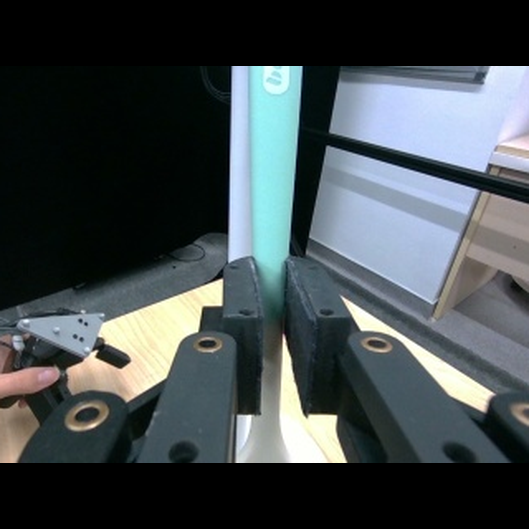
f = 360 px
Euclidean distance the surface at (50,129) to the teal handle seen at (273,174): 1.40 m.
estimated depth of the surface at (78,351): 0.34 m.
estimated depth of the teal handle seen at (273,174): 0.09 m.
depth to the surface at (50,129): 1.18 m.
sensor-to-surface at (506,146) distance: 1.20 m.
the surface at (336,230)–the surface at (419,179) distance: 0.49 m.
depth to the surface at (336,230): 1.82 m.
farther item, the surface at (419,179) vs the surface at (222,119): The surface at (222,119).
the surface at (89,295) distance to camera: 1.57 m.
